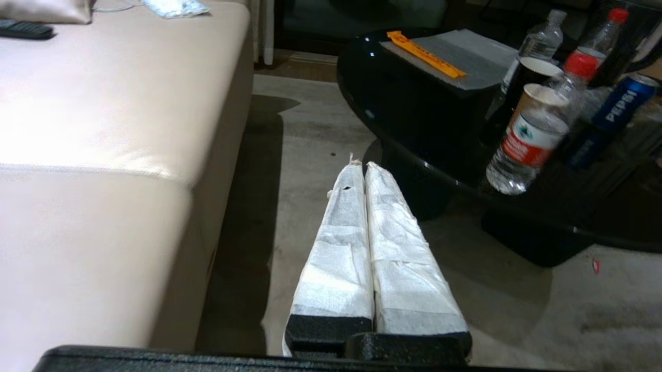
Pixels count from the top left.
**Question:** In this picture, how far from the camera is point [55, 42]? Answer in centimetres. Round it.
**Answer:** 68 cm.

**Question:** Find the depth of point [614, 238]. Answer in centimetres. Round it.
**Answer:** 49 cm.

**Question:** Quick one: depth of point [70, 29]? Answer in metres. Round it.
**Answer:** 0.73 m.

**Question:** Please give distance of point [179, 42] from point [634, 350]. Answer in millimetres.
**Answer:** 1344 mm.

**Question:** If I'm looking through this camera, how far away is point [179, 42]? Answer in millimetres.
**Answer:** 760 mm.

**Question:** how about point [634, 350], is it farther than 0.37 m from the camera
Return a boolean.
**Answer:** True

